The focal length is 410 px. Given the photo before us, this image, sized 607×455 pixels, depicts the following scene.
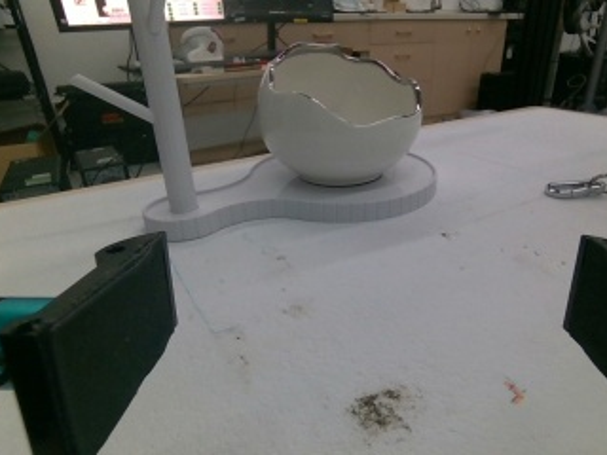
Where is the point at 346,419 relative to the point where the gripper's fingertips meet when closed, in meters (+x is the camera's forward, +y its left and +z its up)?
(0.043, 0.000, -0.066)

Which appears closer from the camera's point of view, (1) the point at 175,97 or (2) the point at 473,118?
(1) the point at 175,97

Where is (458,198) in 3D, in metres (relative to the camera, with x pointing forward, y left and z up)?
(0.342, -0.131, 0.025)

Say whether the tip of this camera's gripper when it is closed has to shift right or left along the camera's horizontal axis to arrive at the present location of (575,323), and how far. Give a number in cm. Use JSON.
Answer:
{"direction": "right", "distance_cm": 4.4}

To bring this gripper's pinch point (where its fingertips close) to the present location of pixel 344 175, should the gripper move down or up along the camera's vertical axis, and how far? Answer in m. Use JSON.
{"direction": "up", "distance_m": 0.048}

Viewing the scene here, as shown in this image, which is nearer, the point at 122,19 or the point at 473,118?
the point at 473,118

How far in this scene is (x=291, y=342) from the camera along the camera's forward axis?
0.643ft

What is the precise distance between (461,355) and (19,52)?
9.676 ft

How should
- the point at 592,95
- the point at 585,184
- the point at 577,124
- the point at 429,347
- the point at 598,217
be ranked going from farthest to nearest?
the point at 592,95
the point at 577,124
the point at 585,184
the point at 598,217
the point at 429,347

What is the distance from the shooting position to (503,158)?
436mm

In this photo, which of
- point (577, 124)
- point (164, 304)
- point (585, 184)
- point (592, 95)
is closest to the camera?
point (164, 304)

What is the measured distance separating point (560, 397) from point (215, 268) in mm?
192

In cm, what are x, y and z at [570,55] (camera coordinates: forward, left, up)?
(309.5, -209.9, 135.3)

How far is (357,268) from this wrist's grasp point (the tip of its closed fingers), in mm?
140

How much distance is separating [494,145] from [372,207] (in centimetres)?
26.2

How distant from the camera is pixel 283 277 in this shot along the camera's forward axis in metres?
0.247

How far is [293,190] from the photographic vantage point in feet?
1.102

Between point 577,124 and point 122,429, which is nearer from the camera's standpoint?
point 122,429

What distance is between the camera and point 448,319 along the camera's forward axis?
0.669ft

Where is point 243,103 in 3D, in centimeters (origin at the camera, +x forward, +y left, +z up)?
(211.2, 30.0, 63.0)

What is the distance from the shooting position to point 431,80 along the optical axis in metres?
2.961

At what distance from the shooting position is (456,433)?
0.147 meters

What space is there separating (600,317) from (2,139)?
9.032 ft

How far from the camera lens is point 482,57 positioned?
3067 millimetres

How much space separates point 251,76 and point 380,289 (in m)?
1.297

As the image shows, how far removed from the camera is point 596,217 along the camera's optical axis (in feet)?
0.978

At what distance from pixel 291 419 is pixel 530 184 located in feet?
1.031
